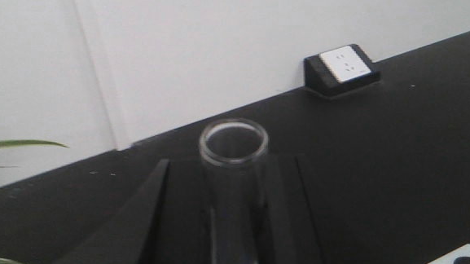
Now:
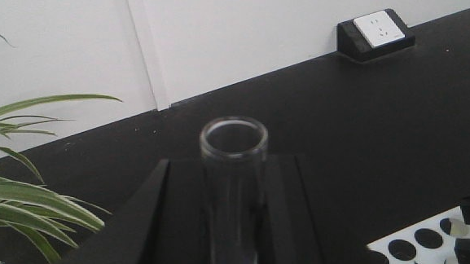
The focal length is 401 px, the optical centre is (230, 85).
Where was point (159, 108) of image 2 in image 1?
[118, 148]
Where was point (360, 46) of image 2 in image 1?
[327, 81]
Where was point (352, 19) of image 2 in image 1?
[318, 54]
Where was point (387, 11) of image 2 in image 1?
[352, 46]
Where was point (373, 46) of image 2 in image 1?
[340, 81]
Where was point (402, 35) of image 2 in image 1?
[368, 70]
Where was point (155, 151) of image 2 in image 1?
[112, 197]
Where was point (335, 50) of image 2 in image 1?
[302, 85]
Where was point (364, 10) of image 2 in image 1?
[329, 45]
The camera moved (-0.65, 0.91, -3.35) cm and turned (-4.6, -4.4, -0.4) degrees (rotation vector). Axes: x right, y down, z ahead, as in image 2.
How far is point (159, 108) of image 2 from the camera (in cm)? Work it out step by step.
Match in image 1: (118, 148)
Lens distortion: small
With the camera's turn undone = (118, 148) rotated by (4.6, 4.4, 0.4) degrees = (151, 114)
Parallax in x = 151 - 159 = -8 px, too small to triangulate
Depth by eye ≈ 83.4 cm
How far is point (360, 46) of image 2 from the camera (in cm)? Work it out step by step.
Match in image 1: (327, 81)
Lens distortion: small
With the camera's turn undone = (327, 81) rotated by (4.6, 4.4, 0.4) degrees = (361, 49)
Parallax in y = 49 - 46 = 3 px, too small to triangulate
Depth by eye ≈ 88.8 cm
